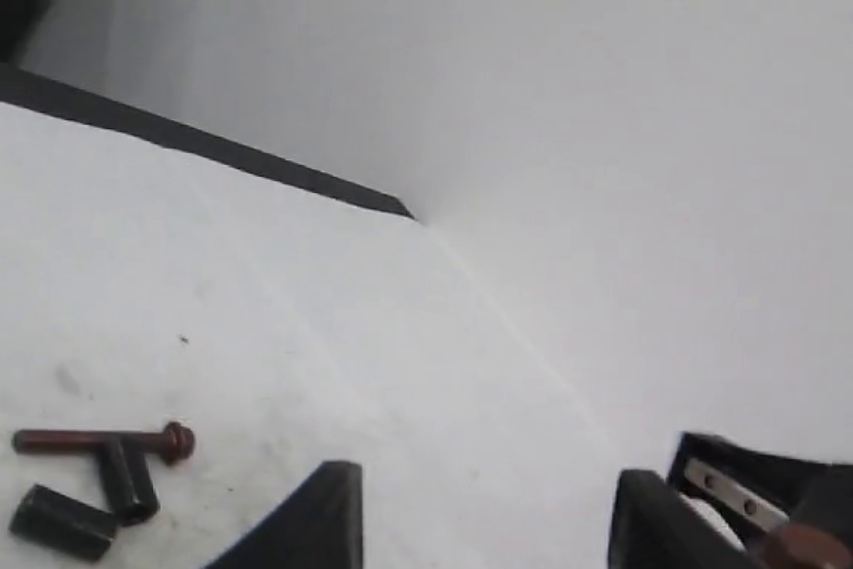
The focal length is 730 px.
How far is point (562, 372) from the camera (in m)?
0.786
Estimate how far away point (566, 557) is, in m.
0.539
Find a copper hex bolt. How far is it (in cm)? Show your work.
Location: (173, 444)
Edge pixels: (12, 443), (195, 443)
Size in the image = 195 - 12 = 183 px
Physical size: about 7.9 cm
Depth = focal length * physical size / size in the image = 730 * 7.9 / 183 = 31.5 cm
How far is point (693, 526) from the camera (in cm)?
9.6
